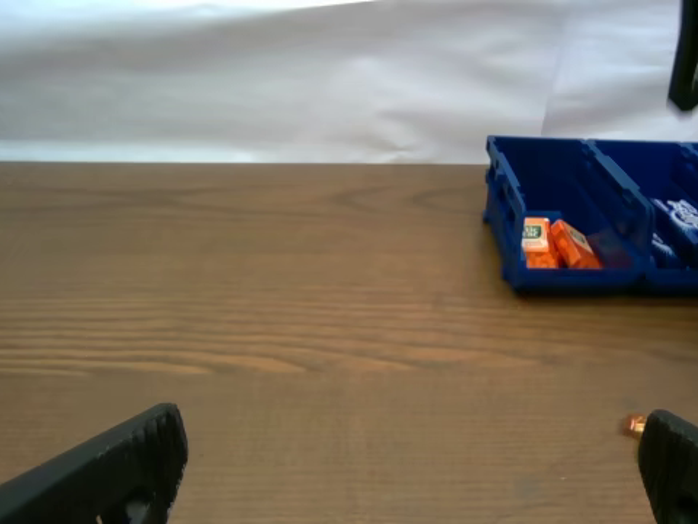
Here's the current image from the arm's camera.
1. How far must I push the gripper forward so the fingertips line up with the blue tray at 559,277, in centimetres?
26.1
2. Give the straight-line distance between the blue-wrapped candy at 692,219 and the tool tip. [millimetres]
404
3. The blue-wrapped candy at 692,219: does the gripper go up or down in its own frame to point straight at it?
down
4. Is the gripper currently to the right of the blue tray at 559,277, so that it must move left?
no
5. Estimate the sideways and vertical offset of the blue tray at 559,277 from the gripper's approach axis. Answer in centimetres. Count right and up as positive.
10.5, -10.0
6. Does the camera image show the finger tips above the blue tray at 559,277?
no
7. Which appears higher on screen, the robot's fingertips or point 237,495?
the robot's fingertips
